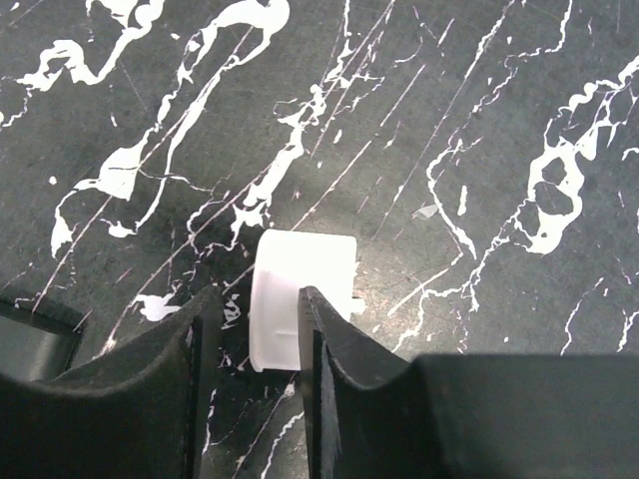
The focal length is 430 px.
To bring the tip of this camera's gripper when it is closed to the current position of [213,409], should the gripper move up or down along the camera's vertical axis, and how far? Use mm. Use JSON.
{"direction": "down", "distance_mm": 41}

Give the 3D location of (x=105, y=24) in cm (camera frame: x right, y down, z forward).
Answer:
(-7.4, -7.5, 14.3)

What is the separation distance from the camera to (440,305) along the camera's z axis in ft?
0.54

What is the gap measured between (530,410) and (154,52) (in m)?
0.16

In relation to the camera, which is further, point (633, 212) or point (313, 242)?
point (633, 212)

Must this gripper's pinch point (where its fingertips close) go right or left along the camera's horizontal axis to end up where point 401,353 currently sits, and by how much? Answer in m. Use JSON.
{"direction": "right", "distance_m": 0.051}

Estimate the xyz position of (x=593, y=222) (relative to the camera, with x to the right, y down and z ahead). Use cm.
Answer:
(10.4, -0.7, 17.4)

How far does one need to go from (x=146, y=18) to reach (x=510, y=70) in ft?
0.44

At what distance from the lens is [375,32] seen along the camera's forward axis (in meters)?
0.16

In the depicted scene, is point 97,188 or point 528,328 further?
point 528,328

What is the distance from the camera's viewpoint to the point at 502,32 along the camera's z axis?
6.59 inches

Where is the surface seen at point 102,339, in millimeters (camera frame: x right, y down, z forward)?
(-76, 35, 144)

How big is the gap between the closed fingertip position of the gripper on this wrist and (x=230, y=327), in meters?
0.02

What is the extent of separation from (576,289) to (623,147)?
58 mm

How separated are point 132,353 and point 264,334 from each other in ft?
0.23

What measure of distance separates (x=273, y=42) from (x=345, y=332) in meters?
0.11

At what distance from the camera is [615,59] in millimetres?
175

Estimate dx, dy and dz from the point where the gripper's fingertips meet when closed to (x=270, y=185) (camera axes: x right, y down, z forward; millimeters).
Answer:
(4, -38, 5)

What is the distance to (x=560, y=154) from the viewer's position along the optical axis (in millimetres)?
171

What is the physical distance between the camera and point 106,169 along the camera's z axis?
0.471 feet

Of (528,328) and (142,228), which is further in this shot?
(528,328)

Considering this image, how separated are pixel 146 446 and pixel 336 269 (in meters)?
0.10

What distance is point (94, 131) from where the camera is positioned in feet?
0.47

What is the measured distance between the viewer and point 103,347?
0.14 m

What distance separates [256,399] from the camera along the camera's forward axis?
0.15 m
